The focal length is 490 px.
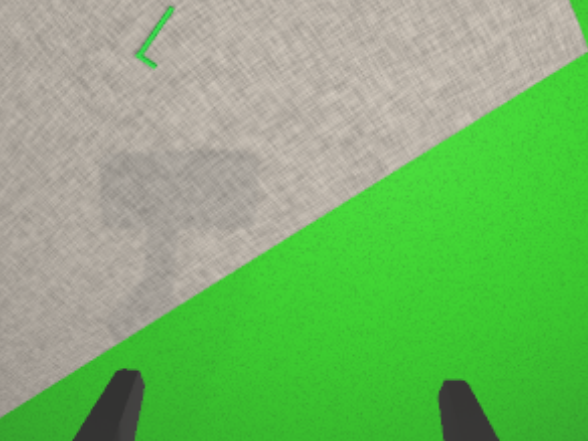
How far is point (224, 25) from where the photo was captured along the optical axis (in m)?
0.338

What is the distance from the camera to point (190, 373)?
164.3 centimetres

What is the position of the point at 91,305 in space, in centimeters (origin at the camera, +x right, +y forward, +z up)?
(-20.7, 46.6, -8.5)

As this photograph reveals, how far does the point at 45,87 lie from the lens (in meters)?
0.351

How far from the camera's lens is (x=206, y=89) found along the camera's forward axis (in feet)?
1.189

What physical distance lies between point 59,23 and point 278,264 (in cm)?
113.3

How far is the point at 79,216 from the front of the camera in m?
0.413

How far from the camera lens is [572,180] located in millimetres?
1307

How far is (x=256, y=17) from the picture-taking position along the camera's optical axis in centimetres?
33.6

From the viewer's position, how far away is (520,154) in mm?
1260

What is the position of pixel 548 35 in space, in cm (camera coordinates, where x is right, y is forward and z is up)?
(20.8, 34.4, 15.4)

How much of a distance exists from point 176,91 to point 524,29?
28.1 centimetres

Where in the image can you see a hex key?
[152,37]
